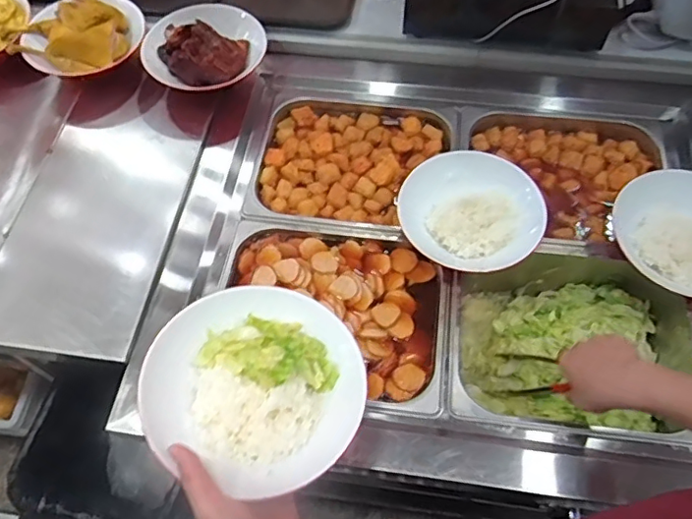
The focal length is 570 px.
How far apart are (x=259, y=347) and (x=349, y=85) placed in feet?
2.029

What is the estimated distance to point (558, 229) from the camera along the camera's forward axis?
880 millimetres

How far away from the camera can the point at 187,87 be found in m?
0.909

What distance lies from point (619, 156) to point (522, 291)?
27.9 cm

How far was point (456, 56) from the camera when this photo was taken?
993 mm

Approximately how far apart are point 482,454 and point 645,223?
1.304 feet

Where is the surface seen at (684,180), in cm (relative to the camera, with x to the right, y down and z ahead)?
(47.7, -11.1, 80.6)

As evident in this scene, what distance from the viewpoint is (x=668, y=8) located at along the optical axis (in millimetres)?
952

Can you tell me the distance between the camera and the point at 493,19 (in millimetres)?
1052

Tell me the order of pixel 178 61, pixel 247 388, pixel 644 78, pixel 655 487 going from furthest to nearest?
1. pixel 644 78
2. pixel 178 61
3. pixel 655 487
4. pixel 247 388

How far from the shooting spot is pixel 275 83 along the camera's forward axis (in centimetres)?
100.9

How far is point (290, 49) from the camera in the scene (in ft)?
3.311

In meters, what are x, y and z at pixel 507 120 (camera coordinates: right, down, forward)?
(0.273, -0.234, 0.965)

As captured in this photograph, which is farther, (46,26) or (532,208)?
(46,26)

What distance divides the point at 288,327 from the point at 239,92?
1.915ft

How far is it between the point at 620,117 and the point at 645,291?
0.311 m

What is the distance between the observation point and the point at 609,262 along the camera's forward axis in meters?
0.826

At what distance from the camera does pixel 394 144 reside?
94.6 cm

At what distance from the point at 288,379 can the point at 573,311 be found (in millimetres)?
519

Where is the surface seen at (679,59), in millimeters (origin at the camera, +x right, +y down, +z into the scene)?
(568, -341, 975)

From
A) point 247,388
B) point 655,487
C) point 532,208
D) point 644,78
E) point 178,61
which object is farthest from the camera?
point 644,78

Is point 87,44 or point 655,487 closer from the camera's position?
point 655,487
